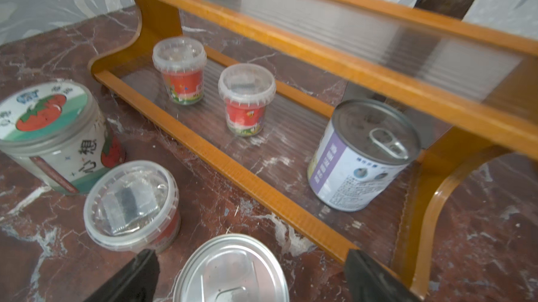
How far should the hand move laterally to line up with the tomato-lid jar?
Options: left by 17.6 cm | right by 17.6 cm
Answer:
left by 17.6 cm
left or right of the gripper, the red-label cup?
Options: right | left
Answer:
left
Can you tell how far the silver tin at pixel (231, 279) is from the camera?
Options: 14.1 cm | 27.8 cm | 19.8 cm | 10.0 cm
Answer:
14.1 cm
What planar nudge makes the fingers point straight at the silver tin at pixel (231, 279)?
Options: left by 1.4 cm, then down by 5.5 cm | left by 1.4 cm, then up by 5.5 cm
Answer:
left by 1.4 cm, then down by 5.5 cm
Tell me the along-axis distance from the gripper's tips to the red-label cup.
Options: 9.7 cm | 20.5 cm
Answer:
20.5 cm
How far left/right must the TCP travel to sit in line with the purple-label tin at pixel (362, 153)?
Options: left by 8.8 cm | right by 8.8 cm
Answer:
right by 8.8 cm
How far forward is the tomato-lid jar, measured from the fingertips along where the gripper points?
Options: 9.4 cm | 19.0 cm | 27.1 cm | 13.4 cm
Answer:
9.4 cm
